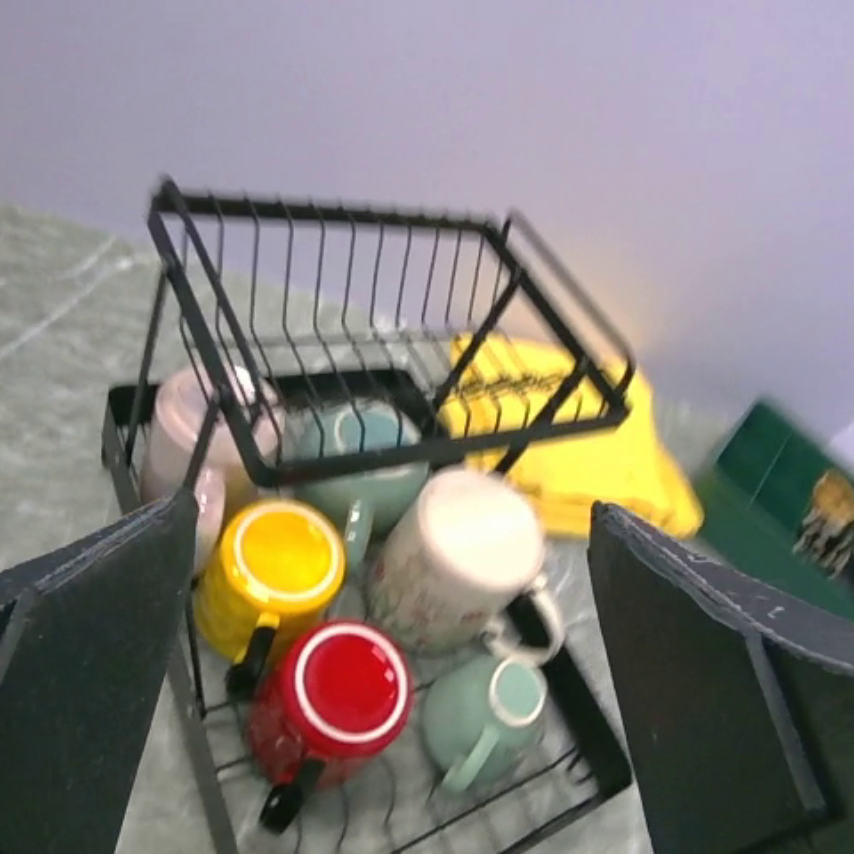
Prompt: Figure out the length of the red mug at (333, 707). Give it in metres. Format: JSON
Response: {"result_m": 0.115}

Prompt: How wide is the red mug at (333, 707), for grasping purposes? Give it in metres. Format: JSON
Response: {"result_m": 0.077}

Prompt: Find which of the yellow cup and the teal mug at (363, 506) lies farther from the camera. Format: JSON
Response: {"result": "teal mug"}

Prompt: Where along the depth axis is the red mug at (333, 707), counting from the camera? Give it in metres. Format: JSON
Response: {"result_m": 0.403}

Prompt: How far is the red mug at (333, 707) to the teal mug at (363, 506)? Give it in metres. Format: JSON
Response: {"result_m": 0.157}

